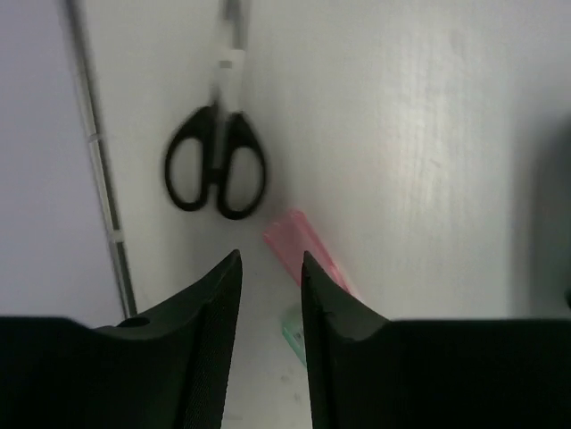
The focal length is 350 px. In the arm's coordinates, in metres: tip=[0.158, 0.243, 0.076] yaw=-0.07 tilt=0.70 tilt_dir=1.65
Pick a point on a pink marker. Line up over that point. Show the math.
Pink marker: pixel (294, 239)
Spot straight below the gripper: (287, 228)
Offset right in the picture ≈ 0.004 m
Offset up in the picture ≈ -0.007 m
Picture right, in the arm's axes = (cos(yaw), sin(yaw)) = (cos(-0.07), sin(-0.07)) = (0.998, -0.070)
Picture up, in the arm's axes = (-sin(yaw), cos(yaw)) = (0.070, 0.998)
Move = offset right × picture right + offset up × picture up = 0.004 × (0.998, -0.070) + (-0.007) × (0.070, 0.998) = (0.004, -0.007) m
Goal = tip + move = (0.158, 0.243) + (0.004, -0.007) = (0.162, 0.236) m
Length of the move = √(0.004² + (-0.007)²) = 0.008 m
Lined up to begin with (within 0.02 m)? 0.008 < 0.02, so yes
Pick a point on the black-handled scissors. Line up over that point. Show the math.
Black-handled scissors: pixel (214, 166)
Spot straight below the gripper: (287, 228)
Offset right in the picture ≈ -0.044 m
Offset up in the picture ≈ 0.035 m
Picture right, in the arm's axes = (cos(yaw), sin(yaw)) = (cos(-0.07), sin(-0.07)) = (0.998, -0.070)
Picture up, in the arm's axes = (-sin(yaw), cos(yaw)) = (0.070, 0.998)
Move = offset right × picture right + offset up × picture up = -0.044 × (0.998, -0.070) + 0.035 × (0.070, 0.998) = (-0.041, 0.038) m
Goal = tip + move = (0.158, 0.243) + (-0.041, 0.038) = (0.117, 0.281) m
Length of the move = √((-0.041)² + 0.038²) = 0.056 m
Lined up to begin with (within 0.02 m)? 0.056 ≥ 0.02, so no
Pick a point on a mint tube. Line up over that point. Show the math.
Mint tube: pixel (294, 333)
Spot straight below the gripper: (287, 228)
Offset right in the picture ≈ 0.006 m
Offset up in the picture ≈ -0.065 m
Picture right, in the arm's axes = (cos(yaw), sin(yaw)) = (cos(-0.07), sin(-0.07)) = (0.998, -0.070)
Picture up, in the arm's axes = (-sin(yaw), cos(yaw)) = (0.070, 0.998)
Move = offset right × picture right + offset up × picture up = 0.006 × (0.998, -0.070) + (-0.065) × (0.070, 0.998) = (0.001, -0.065) m
Goal = tip + move = (0.158, 0.243) + (0.001, -0.065) = (0.159, 0.178) m
Length of the move = √(0.001² + (-0.065)²) = 0.065 m
Lined up to begin with (within 0.02 m)? 0.065 ≥ 0.02, so no
